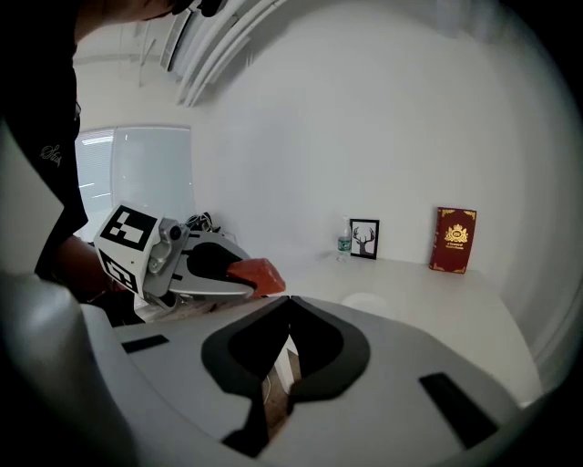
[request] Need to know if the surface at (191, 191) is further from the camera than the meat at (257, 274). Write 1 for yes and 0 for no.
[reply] 1
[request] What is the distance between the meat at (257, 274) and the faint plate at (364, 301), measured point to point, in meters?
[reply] 0.394
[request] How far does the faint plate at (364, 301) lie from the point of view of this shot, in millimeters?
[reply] 374
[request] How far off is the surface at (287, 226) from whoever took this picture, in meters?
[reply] 0.973
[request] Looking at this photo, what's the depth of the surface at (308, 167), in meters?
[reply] 0.788
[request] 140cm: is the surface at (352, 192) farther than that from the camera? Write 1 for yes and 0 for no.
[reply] 0
